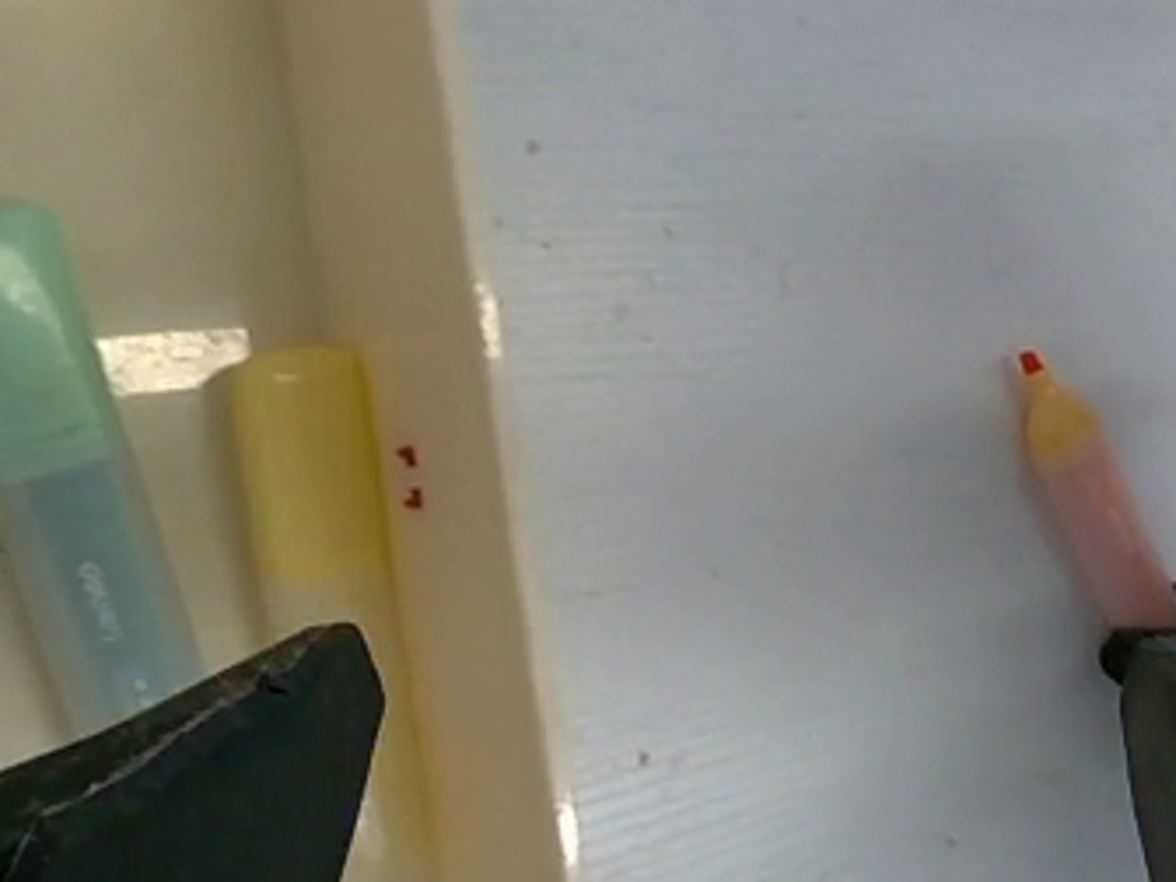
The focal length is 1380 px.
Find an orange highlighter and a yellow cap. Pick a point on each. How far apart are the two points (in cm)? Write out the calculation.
Orange highlighter: at (1079, 477), depth ≈ 38.5 cm
Yellow cap: at (295, 400), depth ≈ 25.2 cm
Gap in the image plane ≈ 17.2 cm
Depth gap = 38.5 - 25.2 = 13.3 cm
Straight-line distance = √(gap in the image plane² + depth gap²) = √(17.2² + 13.3²) = 21.7 cm
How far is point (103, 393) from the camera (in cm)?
23.8
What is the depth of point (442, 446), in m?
0.235
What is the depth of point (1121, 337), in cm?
39.7
